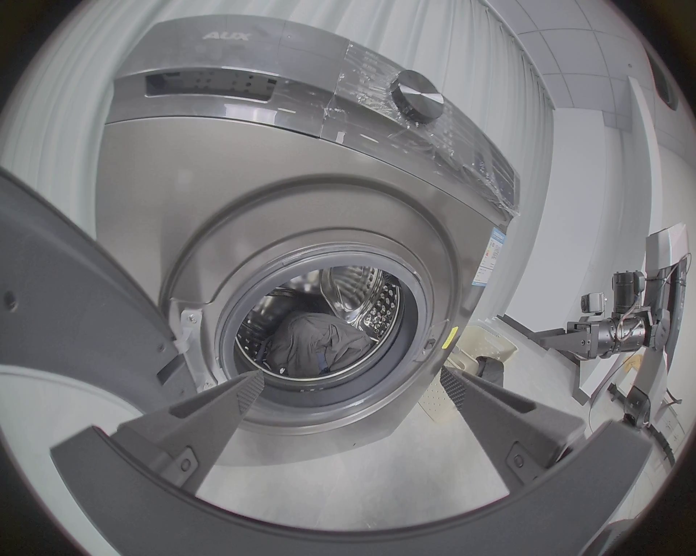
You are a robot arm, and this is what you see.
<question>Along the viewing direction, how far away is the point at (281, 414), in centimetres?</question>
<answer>About 27.2cm.</answer>
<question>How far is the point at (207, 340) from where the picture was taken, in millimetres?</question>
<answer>About 180mm.</answer>
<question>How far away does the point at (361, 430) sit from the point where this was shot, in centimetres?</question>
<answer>About 40.2cm.</answer>
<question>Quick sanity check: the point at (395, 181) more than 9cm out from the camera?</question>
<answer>Yes.</answer>
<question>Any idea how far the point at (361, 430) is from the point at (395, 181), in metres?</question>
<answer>About 0.544m.</answer>
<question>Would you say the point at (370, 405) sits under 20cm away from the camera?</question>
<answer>No.</answer>
